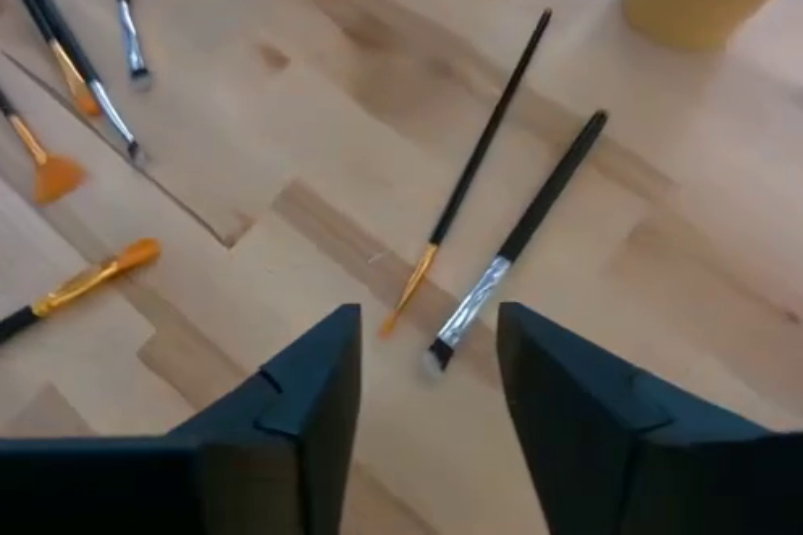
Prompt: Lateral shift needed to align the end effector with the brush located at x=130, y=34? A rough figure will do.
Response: Left by 14 centimeters

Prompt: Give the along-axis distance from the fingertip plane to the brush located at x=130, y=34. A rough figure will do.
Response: 19 centimeters

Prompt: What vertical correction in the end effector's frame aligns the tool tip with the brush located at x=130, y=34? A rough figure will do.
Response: Up by 6 centimeters

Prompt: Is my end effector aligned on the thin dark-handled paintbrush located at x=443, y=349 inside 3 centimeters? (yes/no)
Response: No

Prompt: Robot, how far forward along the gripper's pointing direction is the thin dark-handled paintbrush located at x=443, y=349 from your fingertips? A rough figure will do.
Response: 8 centimeters

